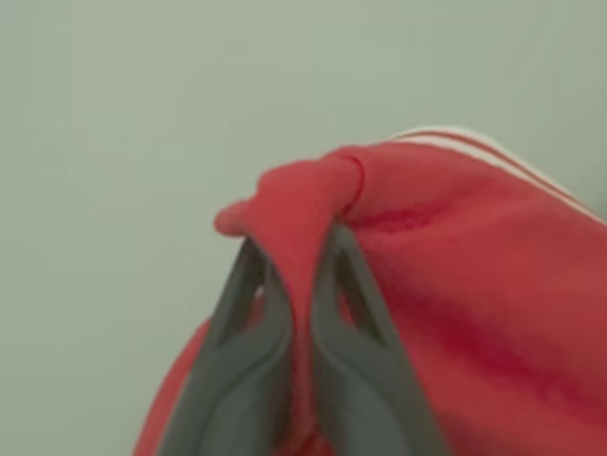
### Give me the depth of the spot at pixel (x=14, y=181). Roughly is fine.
49 centimetres.

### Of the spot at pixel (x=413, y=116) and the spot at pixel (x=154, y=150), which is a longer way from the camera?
The spot at pixel (x=413, y=116).

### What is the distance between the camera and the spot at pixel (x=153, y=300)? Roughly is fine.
58 centimetres.

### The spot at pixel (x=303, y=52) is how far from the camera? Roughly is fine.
60 centimetres.

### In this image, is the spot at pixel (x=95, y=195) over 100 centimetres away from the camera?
No.

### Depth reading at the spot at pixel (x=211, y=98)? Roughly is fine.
56 centimetres.

